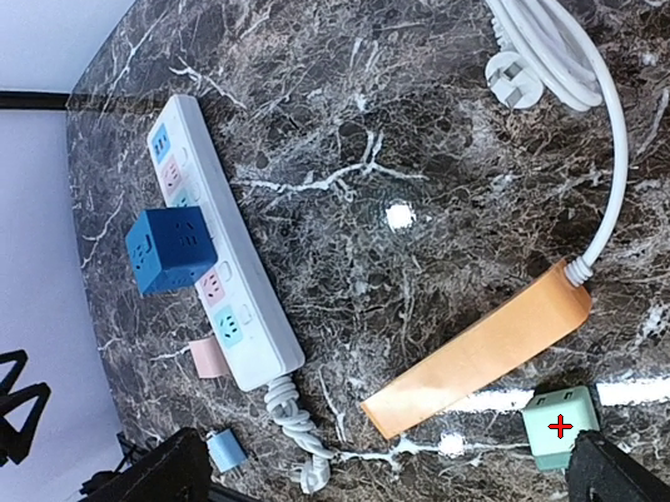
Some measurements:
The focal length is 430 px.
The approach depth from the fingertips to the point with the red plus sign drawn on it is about 9.3 cm.
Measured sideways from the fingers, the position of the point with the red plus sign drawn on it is 10.0 cm right.
